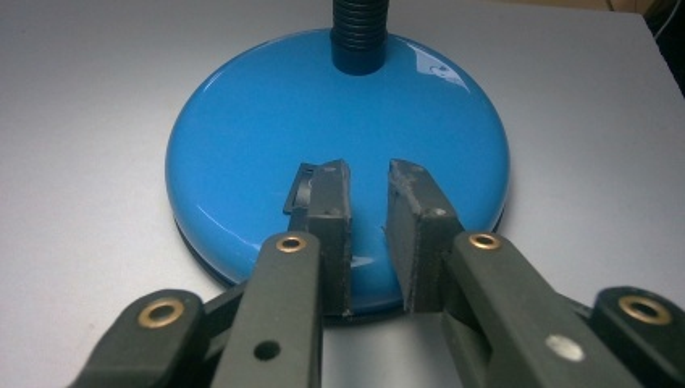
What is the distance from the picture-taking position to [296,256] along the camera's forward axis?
0.229ft

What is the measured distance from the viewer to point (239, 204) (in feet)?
0.401

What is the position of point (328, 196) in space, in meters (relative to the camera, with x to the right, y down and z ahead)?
(-0.003, 0.001, 0.086)

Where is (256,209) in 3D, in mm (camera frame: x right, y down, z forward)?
(-30, 5, 121)

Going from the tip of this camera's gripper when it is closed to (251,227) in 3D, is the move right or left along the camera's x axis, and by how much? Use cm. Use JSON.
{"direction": "left", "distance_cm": 3.9}

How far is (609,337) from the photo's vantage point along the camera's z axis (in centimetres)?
5.7

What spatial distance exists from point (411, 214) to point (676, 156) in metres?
0.167

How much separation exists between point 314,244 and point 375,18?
0.107 meters

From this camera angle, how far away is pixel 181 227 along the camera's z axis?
0.415ft

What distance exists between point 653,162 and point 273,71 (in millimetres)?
181

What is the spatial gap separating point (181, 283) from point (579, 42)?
0.831 feet

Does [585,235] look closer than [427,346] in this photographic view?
No

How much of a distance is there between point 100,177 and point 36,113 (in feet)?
0.207

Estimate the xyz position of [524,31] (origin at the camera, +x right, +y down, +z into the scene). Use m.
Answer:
(0.114, -0.101, 0.218)

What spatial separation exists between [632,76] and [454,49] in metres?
0.099

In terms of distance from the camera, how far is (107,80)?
0.639 feet

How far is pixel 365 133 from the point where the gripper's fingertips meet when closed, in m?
0.040

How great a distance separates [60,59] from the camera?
0.672ft

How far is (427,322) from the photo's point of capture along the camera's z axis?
0.405 ft

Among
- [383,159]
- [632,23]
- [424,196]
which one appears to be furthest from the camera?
[632,23]

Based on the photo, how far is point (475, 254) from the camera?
6.9 cm

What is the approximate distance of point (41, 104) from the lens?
184 millimetres

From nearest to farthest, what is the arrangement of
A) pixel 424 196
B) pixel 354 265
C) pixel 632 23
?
pixel 424 196 < pixel 354 265 < pixel 632 23

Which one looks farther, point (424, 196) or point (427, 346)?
point (427, 346)

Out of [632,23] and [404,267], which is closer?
[404,267]

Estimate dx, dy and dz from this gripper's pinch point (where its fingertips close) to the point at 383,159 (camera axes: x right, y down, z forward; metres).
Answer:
(0.007, -0.019, 0.020)

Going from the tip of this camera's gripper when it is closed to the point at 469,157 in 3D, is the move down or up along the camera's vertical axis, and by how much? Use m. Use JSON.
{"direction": "up", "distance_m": 0.020}
